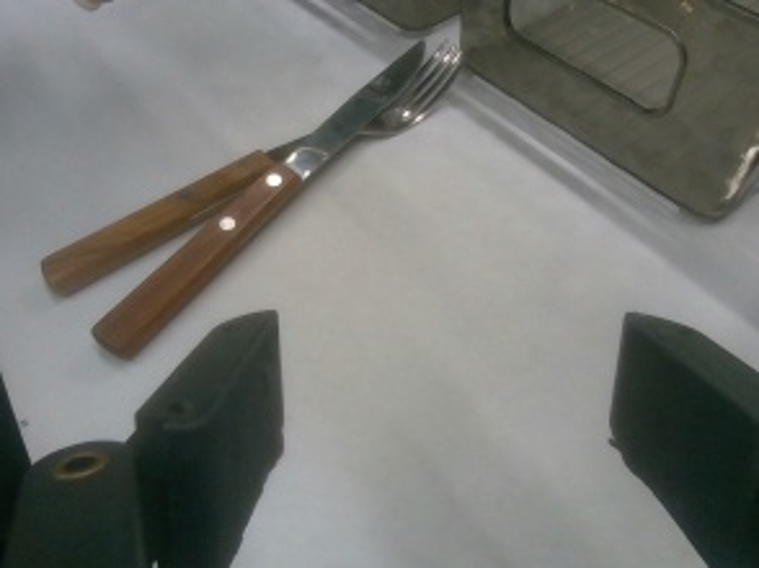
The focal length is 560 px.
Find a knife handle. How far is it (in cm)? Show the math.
Location: (145, 228)
Edge pixels: (46, 280), (268, 169)
Apparent size = √((268 - 46)² + (280 - 169)²) = 248 px
Real size ≈ 9.4 cm
Distance = focal length · real size / apparent size = 560 · 9.4 / 248 = 21.2 cm
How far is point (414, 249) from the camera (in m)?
0.218
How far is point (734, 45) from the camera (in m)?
0.168
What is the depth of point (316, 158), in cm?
23.7
